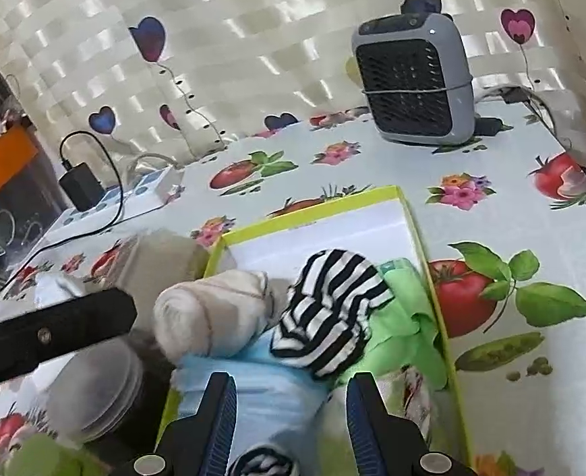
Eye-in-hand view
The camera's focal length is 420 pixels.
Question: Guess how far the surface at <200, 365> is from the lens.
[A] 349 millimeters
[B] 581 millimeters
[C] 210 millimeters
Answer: [C]

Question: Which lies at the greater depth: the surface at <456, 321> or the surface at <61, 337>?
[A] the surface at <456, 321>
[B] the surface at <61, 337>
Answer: [A]

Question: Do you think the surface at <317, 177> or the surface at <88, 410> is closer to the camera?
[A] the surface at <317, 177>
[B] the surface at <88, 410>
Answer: [B]

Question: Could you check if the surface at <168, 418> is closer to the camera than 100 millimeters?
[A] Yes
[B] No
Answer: [B]

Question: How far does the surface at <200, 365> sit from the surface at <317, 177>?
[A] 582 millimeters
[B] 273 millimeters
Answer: [B]

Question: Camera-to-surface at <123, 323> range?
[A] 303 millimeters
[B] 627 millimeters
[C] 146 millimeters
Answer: [C]

